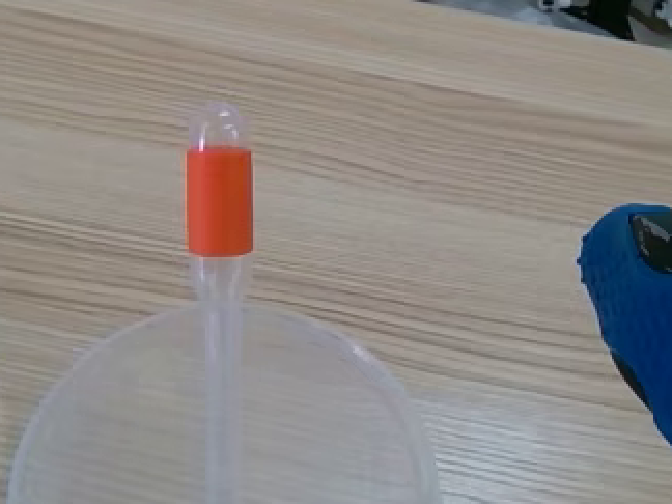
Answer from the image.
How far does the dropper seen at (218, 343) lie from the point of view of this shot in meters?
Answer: 0.165 meters.
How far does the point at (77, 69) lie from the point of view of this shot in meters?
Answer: 0.363 meters.
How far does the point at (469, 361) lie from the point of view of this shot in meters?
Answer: 0.284 meters.
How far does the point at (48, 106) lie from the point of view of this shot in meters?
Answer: 0.344 meters.
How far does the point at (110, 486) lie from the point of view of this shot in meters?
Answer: 0.184 meters.
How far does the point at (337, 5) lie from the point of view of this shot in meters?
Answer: 0.420 meters.
